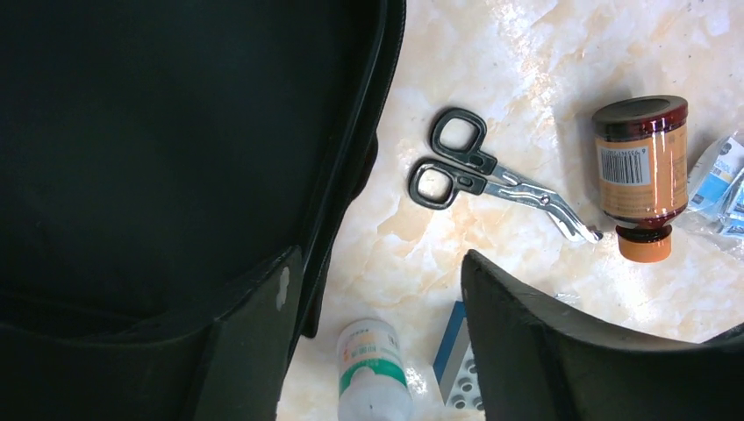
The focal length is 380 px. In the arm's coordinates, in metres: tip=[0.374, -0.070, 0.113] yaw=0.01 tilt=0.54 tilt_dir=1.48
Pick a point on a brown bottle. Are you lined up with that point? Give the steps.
Brown bottle: at (639, 123)
Where the gripper would land: (368, 192)
Gap right in the image ≈ 0.142 m
Gap up in the image ≈ 0.047 m
Image right, in the arm's axes = (cos(yaw), sin(yaw)) = (cos(0.01), sin(0.01)) = (1.000, 0.010)
Image up, in the arm's axes = (-sin(yaw), cos(yaw)) = (-0.010, 1.000)
Move = gap right × image right + gap up × image up = 0.142 × (1.000, 0.010) + 0.047 × (-0.010, 1.000) = (0.142, 0.048) m
Goal = tip + move = (0.374, -0.070) + (0.142, 0.048) = (0.516, -0.022) m
Length of the move = √(0.142² + 0.048²) = 0.150 m
Lined up (within 0.02 m)? 0.150 ≥ 0.02, so no
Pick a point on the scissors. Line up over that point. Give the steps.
Scissors: at (518, 189)
Where the gripper would land: (368, 192)
Gap right in the image ≈ 0.098 m
Gap up in the image ≈ 0.000 m
Image right, in the arm's axes = (cos(yaw), sin(yaw)) = (cos(0.01), sin(0.01)) = (1.000, 0.010)
Image up, in the arm's axes = (-sin(yaw), cos(yaw)) = (-0.010, 1.000)
Move = gap right × image right + gap up × image up = 0.098 × (1.000, 0.010) + 0.000 × (-0.010, 1.000) = (0.098, 0.001) m
Goal = tip + move = (0.374, -0.070) + (0.098, 0.001) = (0.472, -0.069) m
Length of the move = √(0.098² + 0.001²) = 0.098 m
Lined up before moving (within 0.02 m)? 0.098 ≥ 0.02, so no
